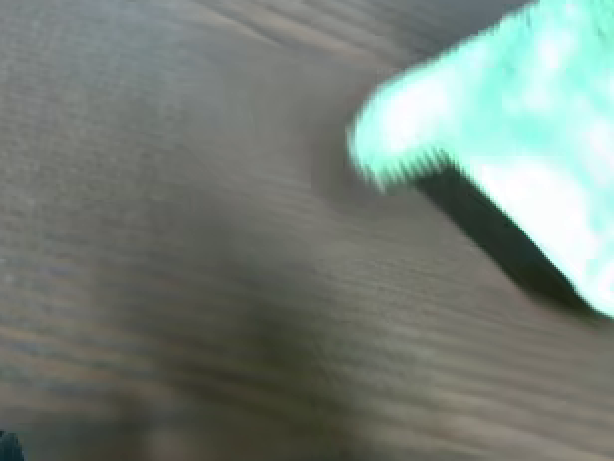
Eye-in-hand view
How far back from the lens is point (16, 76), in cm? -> 25.1
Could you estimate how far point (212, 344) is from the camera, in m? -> 0.223
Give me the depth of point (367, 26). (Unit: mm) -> 337
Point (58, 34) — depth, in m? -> 0.268
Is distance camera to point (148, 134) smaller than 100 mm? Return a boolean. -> False
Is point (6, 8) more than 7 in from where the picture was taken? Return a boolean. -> True
